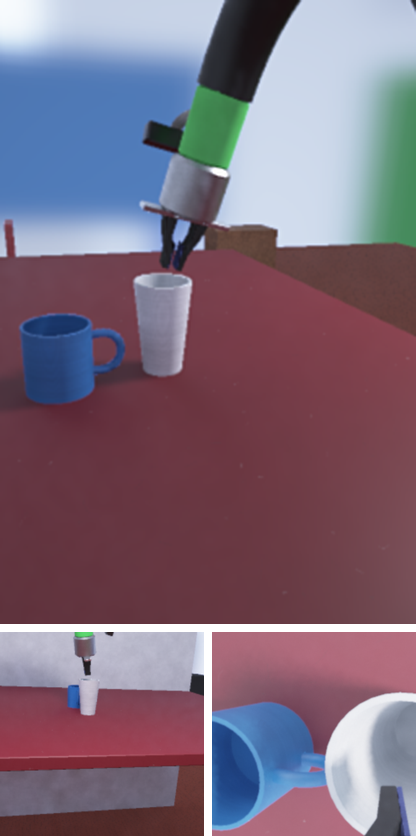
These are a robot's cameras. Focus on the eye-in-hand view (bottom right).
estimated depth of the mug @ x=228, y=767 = 305 mm
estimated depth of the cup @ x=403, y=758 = 245 mm
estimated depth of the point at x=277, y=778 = 227 mm
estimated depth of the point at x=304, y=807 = 303 mm
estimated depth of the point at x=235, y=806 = 270 mm
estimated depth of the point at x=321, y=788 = 294 mm
